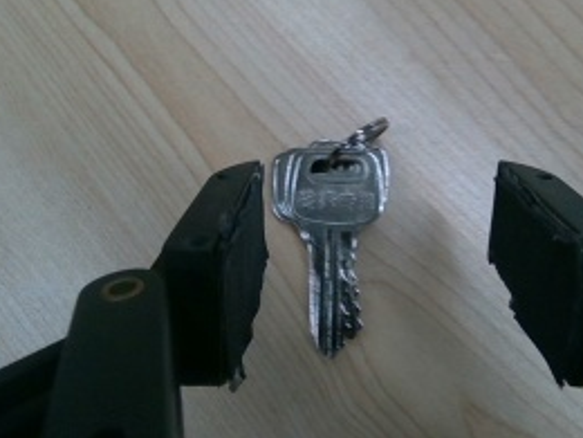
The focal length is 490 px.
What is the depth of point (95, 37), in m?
0.149
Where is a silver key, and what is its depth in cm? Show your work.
Pixel: (330, 176)
Edges: (331, 142), (331, 356)
Size in pixels = 356 - 142 = 214 px
Physical size: about 5.6 cm
Distance from the camera = focal length * physical size / size in pixels = 490 * 5.6 / 214 = 12.8 cm
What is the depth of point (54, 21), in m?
0.150
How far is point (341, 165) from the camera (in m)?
0.129
